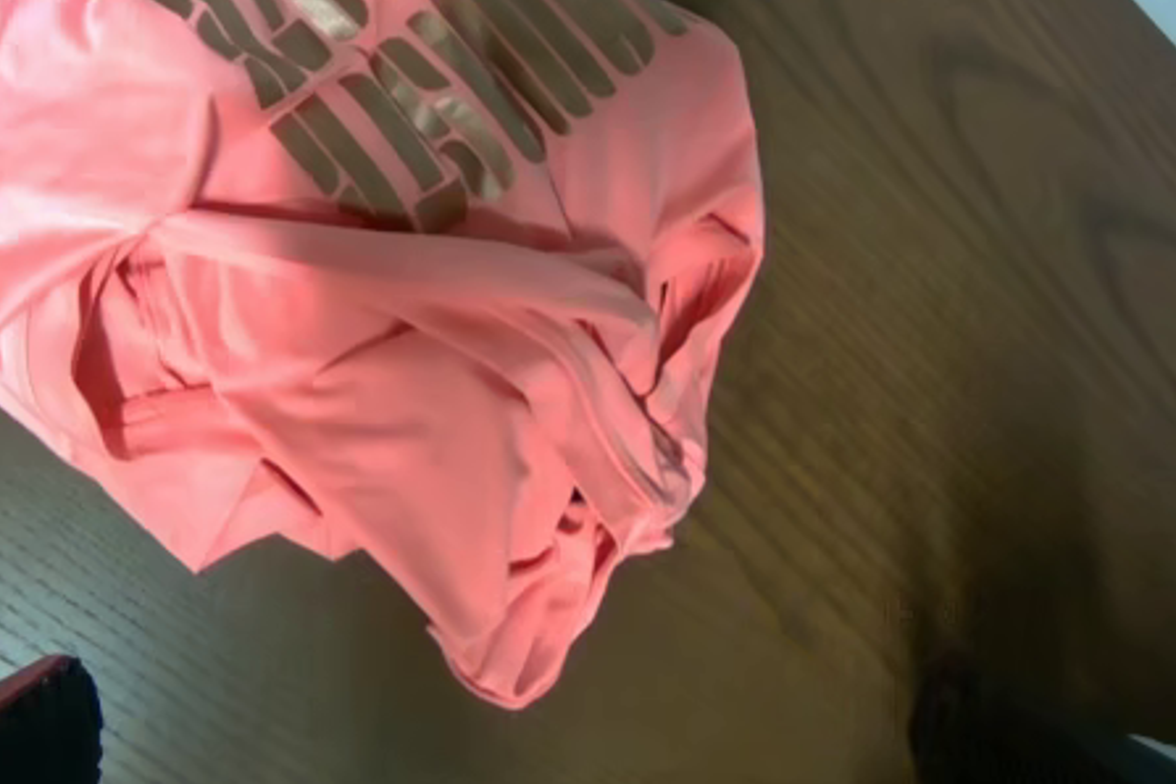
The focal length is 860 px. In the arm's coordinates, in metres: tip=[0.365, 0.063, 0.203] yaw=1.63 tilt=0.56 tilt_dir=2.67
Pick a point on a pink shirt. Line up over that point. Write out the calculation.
Pink shirt: at (309, 169)
Spot straight below the gripper: (304, 508)
Error right in the picture: about -0.002 m
Error up in the picture: about 0.105 m
Picture right, in the arm's axes = (cos(yaw), sin(yaw)) = (cos(1.63), sin(1.63)) = (-0.059, 0.998)
Picture up, in the arm's axes = (-sin(yaw), cos(yaw)) = (-0.998, -0.059)
Move = error right * picture right + error up * picture up = -0.002 * (-0.059, 0.998) + 0.105 * (-0.998, -0.059) = (-0.105, -0.008) m
New position = tip + move = (0.365, 0.063) + (-0.105, -0.008) = (0.260, 0.055) m
Length of the move = sqrt((-0.105)^2 + (-0.008)^2) = 0.105 m
Lined up already (within 0.02 m)? 0.105 >= 0.02, so no
